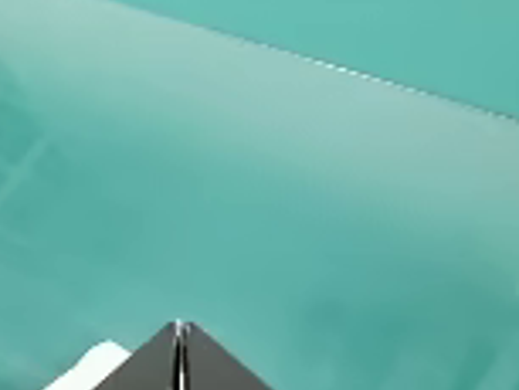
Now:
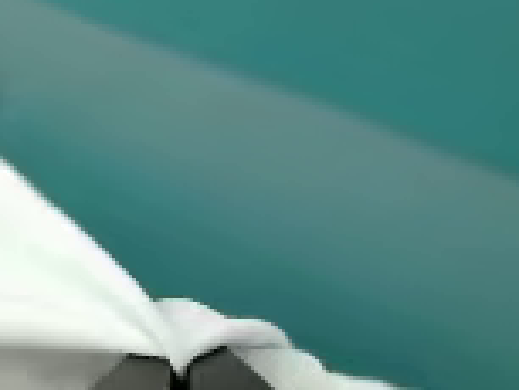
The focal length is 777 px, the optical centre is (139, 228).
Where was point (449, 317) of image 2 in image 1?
[444, 270]
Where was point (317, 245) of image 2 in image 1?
[306, 202]
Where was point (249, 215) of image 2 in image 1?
[236, 173]
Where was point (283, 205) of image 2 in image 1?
[271, 160]
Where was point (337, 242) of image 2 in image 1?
[327, 197]
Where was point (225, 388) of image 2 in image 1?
on the gripper
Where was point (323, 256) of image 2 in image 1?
[313, 212]
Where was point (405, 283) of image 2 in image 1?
[398, 236]
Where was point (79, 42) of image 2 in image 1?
out of view
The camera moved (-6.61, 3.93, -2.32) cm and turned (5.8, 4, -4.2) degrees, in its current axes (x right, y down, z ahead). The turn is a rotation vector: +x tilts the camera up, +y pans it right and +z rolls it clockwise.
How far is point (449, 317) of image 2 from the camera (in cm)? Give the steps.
In image 1: (444, 270)
Lens distortion: small
Without the rotation = (444, 270) rotated by (-5.8, -4, 4.2) degrees = (380, 368)
Shift in x = 380 - 449 = -69 px
Pixels from centre = 380 - 139 = 241 px
Depth = (focal length × move right - pixels from centre × move ahead) / shift = (777 × (-6.61) - 241 × (-2.32)) / (-69) = (-5135.97 - (-559.12)) / (-69) = -4576.85 / (-69) = 66.3 cm
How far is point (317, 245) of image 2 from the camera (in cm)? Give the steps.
In image 1: (306, 202)
Lens distortion: small
Without the rotation = (306, 202) rotated by (-5.8, -4, 4.2) degrees = (249, 291)
Shift in x = 249 - 317 = -68 px
Pixels from centre = 249 - 139 = 110 px
Depth = (focal length × move right - pixels from centre × move ahead) / shift = (777 × (-6.61) - 110 × (-2.32)) / (-68) = (-5135.97 - (-255.2)) / (-68) = -4880.77 / (-68) = 71.8 cm
